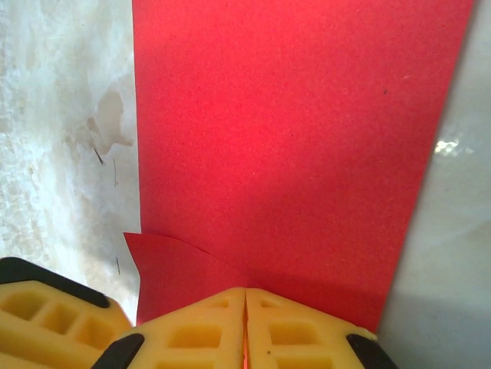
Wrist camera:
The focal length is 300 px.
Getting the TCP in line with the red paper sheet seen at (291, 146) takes 11 millimetres right and 49 millimetres up.
